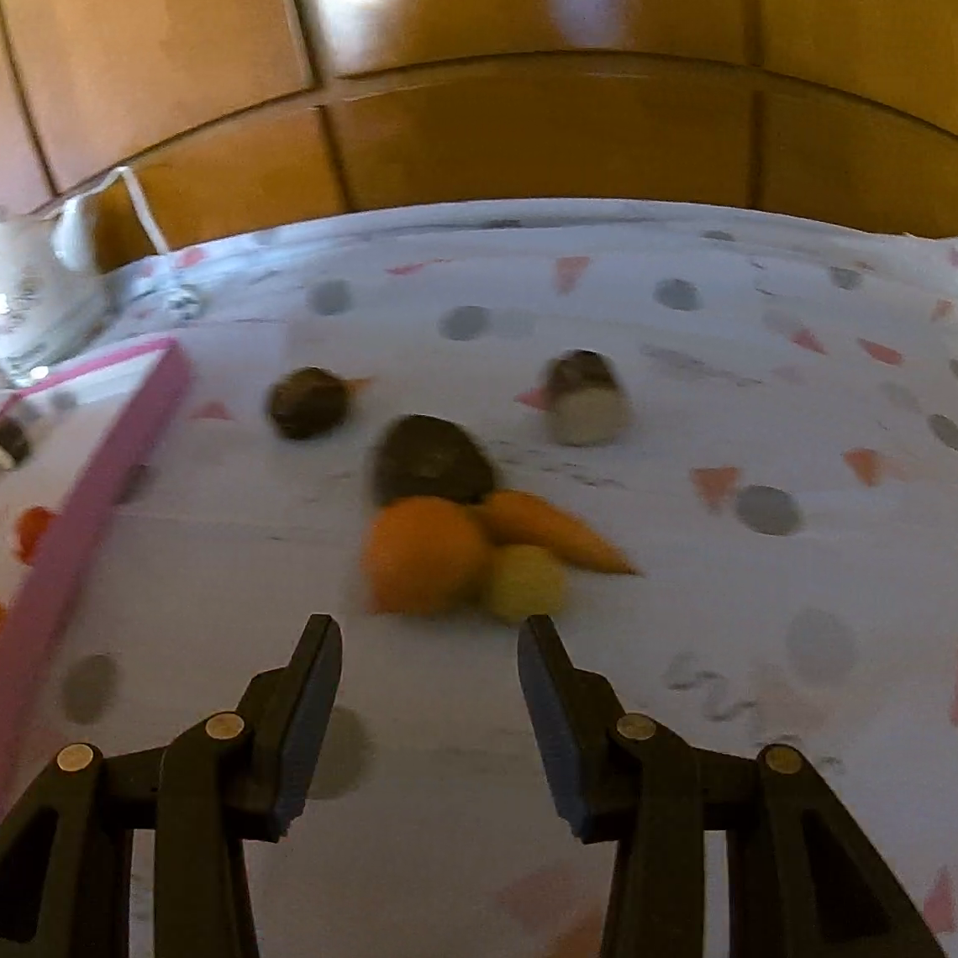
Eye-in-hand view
Query: The small yellow fruit @ column 525, row 583 is the goal; which way does the white kettle move relative to the camera: farther or closer?
Result: Closer
Query: In camera depth, does carrying the white kettle to the carrot take it farther from the lens or closer to the lens?
Result: Closer
Query: To get to the white kettle, must the small yellow fruit @ column 525, row 583 move right or left in the picture?
Result: Left
Query: From the camera's point of view, does the white kettle need to move closer or farther to get to the orange @ column 428, row 556?
Result: Closer
Query: Is the carrot sitting left or right of the white kettle in the photo?
Result: Right
